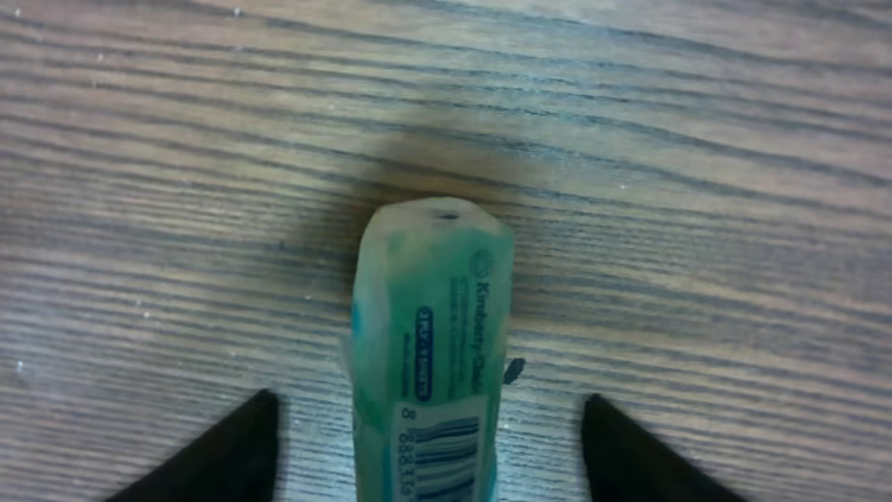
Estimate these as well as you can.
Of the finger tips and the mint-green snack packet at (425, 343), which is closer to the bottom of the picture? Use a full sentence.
The finger tips are nearer the bottom of the picture than the mint-green snack packet at (425, 343).
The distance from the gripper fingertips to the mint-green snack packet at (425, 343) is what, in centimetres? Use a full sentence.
The distance separating the mint-green snack packet at (425, 343) from the fingertips is 2.7 centimetres.
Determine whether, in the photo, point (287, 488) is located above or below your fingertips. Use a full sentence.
In the photo, point (287, 488) is below the fingertips.
